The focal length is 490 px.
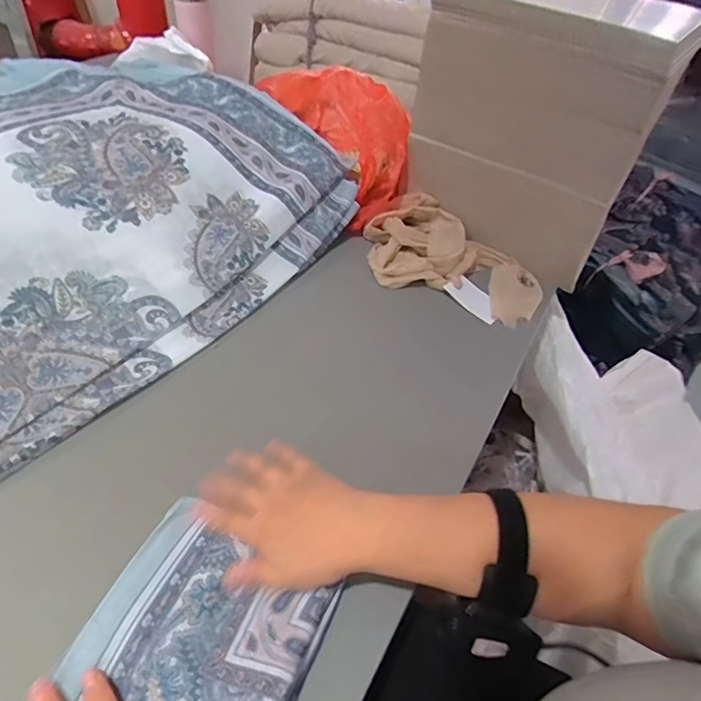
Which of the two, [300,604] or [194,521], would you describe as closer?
[300,604]

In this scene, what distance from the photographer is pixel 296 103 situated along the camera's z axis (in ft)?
2.685

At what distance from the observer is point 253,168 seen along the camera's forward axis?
695 millimetres

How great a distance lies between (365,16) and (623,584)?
1352mm

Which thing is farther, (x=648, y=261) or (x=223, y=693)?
(x=648, y=261)

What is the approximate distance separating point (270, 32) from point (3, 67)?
0.816 m

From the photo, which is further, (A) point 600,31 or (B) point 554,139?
(B) point 554,139

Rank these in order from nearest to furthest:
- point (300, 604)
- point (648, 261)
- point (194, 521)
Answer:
1. point (300, 604)
2. point (194, 521)
3. point (648, 261)

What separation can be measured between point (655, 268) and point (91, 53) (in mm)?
1487

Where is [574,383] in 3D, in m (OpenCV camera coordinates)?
(0.325, 0.048, 0.716)

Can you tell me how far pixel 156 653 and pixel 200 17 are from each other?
38.69 inches

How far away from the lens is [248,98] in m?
0.732

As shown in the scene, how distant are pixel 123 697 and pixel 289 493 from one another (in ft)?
0.550

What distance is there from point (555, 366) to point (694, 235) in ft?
3.686

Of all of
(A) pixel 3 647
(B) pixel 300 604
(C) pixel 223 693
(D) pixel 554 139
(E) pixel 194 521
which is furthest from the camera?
(D) pixel 554 139

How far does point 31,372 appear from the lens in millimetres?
489

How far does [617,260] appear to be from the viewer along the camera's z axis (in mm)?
1269

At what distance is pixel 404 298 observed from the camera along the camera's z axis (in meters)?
0.663

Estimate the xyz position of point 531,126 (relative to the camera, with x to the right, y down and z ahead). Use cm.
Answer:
(24.4, -30.4, 66.8)

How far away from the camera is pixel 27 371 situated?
488mm

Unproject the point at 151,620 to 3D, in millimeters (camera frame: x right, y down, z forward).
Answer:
(-143, 194, 355)

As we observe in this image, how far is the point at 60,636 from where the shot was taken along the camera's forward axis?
1.783 ft

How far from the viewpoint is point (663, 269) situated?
123.8 cm
